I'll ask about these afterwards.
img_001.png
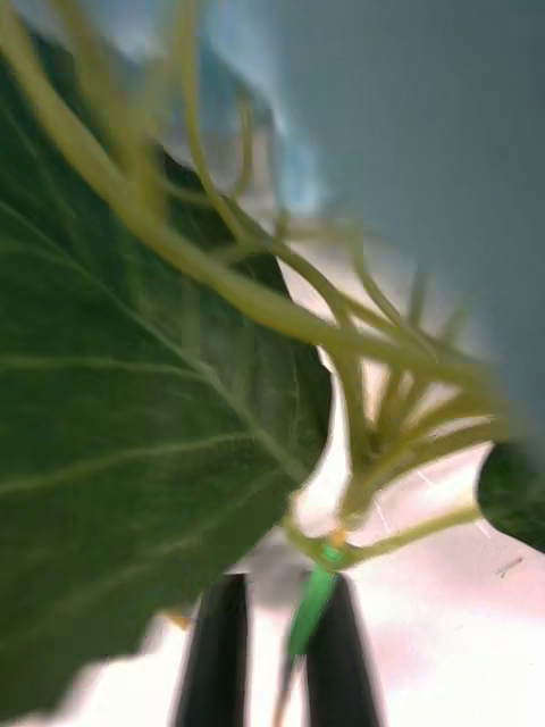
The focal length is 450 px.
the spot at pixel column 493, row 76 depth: 6.6 centimeters
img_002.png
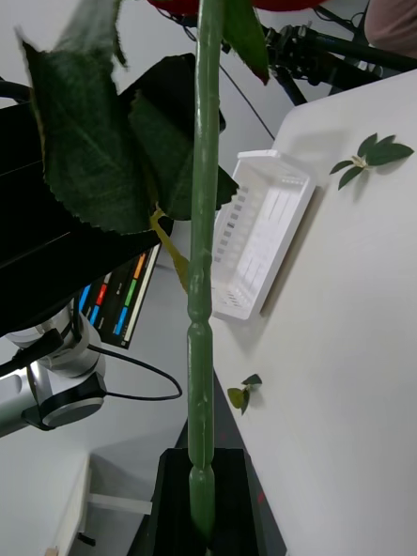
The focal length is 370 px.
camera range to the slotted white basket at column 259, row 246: 92.6 centimeters
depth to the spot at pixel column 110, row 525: 312.3 centimeters
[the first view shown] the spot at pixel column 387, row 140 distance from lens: 7.1 centimeters
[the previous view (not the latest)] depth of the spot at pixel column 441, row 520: 9.7 centimeters
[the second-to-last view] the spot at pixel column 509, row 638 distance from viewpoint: 10.8 centimeters
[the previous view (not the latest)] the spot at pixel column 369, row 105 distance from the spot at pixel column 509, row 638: 12.3 centimeters
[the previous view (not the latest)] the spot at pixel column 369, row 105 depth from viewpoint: 6.9 centimeters
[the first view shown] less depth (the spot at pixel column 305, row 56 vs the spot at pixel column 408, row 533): The spot at pixel column 305, row 56
